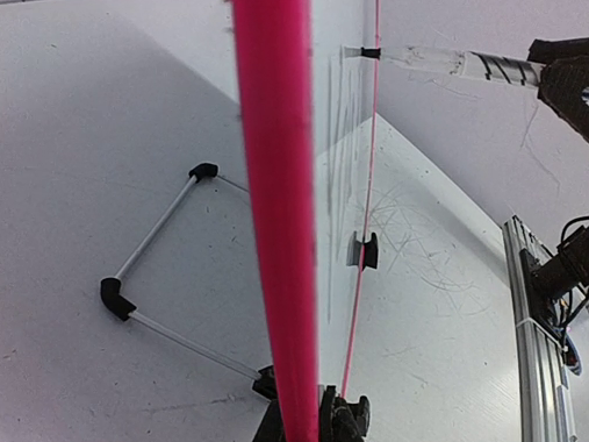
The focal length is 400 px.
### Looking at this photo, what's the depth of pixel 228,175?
About 34.1 cm.

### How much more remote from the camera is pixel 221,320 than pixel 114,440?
About 8.3 cm.

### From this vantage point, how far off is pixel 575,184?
About 62.1 cm.

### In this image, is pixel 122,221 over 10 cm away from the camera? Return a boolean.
True

